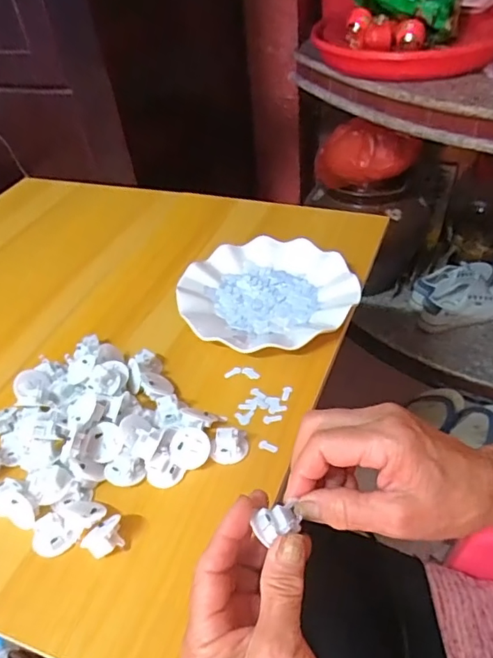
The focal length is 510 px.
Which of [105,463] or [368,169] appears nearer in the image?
[105,463]

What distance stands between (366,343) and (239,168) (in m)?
0.57

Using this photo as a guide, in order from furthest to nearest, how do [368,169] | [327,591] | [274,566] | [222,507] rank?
[368,169], [327,591], [222,507], [274,566]

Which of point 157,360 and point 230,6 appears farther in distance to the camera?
point 230,6

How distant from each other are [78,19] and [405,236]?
79.8 cm

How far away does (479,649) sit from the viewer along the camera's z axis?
0.36 m

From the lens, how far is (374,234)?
27.67 inches

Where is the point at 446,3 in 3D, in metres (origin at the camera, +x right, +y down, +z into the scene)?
(0.336, -0.533, 0.923)

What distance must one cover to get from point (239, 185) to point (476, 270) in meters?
0.65

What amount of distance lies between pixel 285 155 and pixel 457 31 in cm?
47.8

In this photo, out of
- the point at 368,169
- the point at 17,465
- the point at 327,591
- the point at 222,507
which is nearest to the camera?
the point at 222,507

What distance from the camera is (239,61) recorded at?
1193 millimetres

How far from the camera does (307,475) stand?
291mm

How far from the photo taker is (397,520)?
0.868ft

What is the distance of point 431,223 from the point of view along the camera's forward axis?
4.258ft

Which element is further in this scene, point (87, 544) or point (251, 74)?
point (251, 74)

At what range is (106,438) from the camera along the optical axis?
415 millimetres

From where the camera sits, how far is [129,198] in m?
0.78

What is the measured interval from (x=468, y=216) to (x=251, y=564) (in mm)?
1236

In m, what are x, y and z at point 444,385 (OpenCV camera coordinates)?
(0.453, 0.139, 1.148)

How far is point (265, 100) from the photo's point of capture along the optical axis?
123.4 cm

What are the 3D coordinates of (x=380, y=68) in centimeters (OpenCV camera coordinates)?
(22.6, -42.6, 91.4)

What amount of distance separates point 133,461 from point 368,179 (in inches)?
36.33
